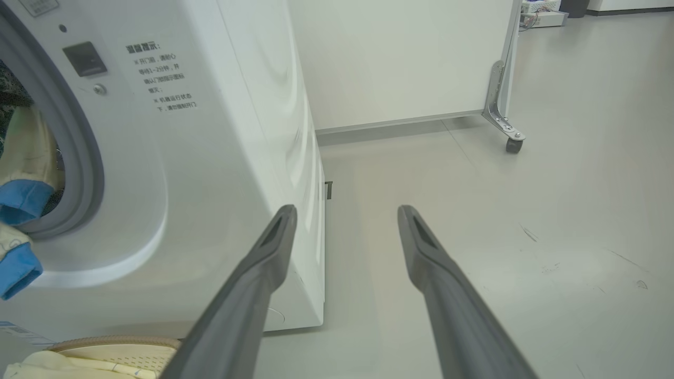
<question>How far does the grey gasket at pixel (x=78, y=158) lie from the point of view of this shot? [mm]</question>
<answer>It's about 212 mm away.</answer>
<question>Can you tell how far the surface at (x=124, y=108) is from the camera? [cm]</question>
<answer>That's 18.9 cm.</answer>
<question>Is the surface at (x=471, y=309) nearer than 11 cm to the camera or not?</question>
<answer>yes</answer>
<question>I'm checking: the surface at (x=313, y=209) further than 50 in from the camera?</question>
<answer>no</answer>
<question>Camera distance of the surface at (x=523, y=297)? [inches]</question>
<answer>About 17.5 in from the camera.</answer>
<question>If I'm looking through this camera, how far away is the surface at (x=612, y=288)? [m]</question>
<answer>0.429 m or so.</answer>
